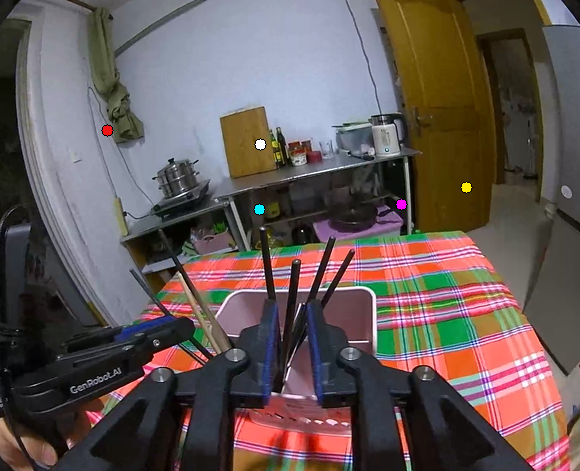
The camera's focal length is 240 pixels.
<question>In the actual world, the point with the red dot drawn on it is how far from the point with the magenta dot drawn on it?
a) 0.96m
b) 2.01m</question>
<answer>b) 2.01m</answer>
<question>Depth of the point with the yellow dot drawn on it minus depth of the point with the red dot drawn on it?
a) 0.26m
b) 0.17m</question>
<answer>a) 0.26m</answer>
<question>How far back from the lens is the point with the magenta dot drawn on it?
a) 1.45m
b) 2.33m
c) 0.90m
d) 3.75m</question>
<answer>a) 1.45m</answer>
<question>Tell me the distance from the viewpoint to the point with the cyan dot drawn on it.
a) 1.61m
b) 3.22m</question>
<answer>a) 1.61m</answer>
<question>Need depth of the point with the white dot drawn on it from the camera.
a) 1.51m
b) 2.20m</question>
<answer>a) 1.51m</answer>
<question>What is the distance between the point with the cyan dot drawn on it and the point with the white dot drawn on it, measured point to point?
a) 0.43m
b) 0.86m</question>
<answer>a) 0.43m</answer>
